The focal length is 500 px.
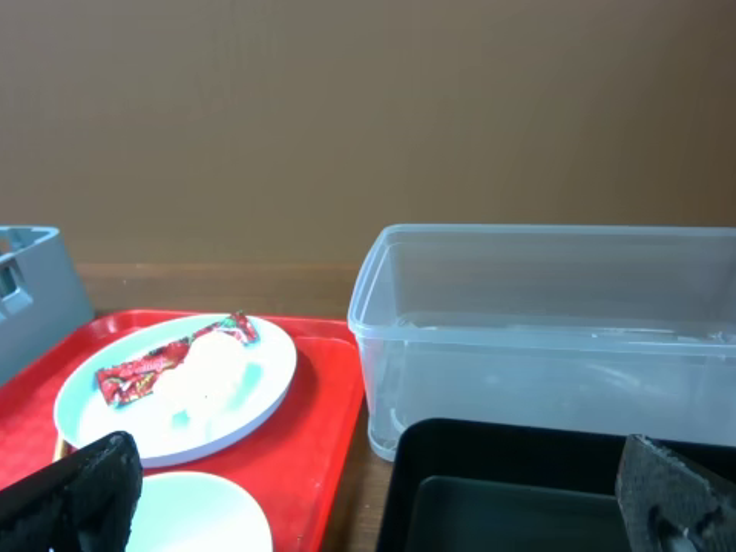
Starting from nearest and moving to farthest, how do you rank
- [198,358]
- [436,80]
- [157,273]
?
[198,358], [436,80], [157,273]

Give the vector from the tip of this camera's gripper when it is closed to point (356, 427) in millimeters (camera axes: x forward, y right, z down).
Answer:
(273, -10, 77)

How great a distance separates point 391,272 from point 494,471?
0.598ft

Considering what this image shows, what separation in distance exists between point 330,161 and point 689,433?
44.1cm

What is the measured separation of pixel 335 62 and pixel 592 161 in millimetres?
303

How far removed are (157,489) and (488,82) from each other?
0.474 meters

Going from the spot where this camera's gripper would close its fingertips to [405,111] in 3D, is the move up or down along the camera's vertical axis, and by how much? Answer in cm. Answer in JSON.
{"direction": "up", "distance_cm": 21.6}

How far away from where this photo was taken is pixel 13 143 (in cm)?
63.1

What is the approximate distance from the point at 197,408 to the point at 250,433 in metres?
0.053

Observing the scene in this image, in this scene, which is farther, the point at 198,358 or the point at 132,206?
the point at 132,206

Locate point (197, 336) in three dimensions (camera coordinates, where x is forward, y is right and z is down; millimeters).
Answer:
(450, -153, 54)

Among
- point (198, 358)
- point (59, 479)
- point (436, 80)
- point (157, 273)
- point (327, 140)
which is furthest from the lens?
point (157, 273)

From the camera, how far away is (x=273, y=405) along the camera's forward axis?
36.5cm

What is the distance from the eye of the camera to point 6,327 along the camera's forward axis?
1.450 feet

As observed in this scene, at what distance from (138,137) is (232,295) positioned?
8.96 inches

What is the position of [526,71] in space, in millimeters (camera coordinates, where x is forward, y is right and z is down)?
(512, 166, -213)

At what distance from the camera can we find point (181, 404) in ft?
1.293

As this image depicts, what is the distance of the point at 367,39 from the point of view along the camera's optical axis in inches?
20.45

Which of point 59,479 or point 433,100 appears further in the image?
point 433,100

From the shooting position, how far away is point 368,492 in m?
0.315

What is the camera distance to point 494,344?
0.916ft

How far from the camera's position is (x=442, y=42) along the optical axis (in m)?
0.510

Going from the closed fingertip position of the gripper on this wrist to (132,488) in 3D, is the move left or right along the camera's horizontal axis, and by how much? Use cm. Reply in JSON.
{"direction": "left", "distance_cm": 4.6}

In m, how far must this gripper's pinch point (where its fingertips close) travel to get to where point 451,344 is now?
0.195

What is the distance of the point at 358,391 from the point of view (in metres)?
0.396

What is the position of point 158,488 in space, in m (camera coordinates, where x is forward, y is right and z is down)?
(0.269, -0.112, 0.114)

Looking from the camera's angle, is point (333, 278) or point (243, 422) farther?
point (333, 278)
